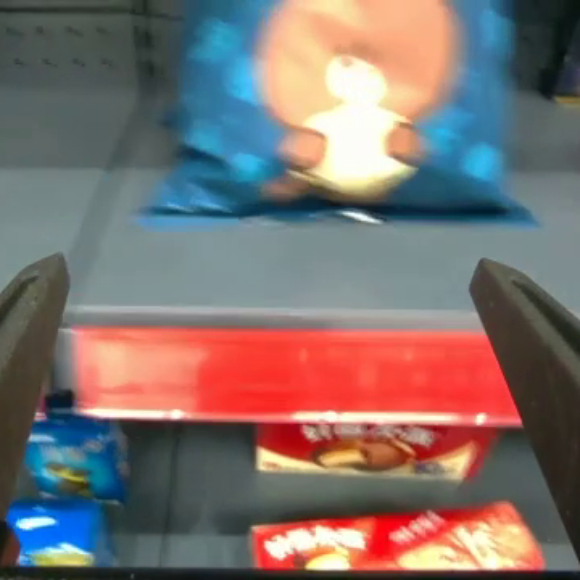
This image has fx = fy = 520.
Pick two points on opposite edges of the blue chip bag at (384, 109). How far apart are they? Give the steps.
Real size ≈ 16.7 cm
Opposite edges: (176, 109), (506, 109)
Size in pixels = 506 - 176 = 330 px
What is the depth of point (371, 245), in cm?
26.9
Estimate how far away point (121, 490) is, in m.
0.575
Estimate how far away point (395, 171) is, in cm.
25.5
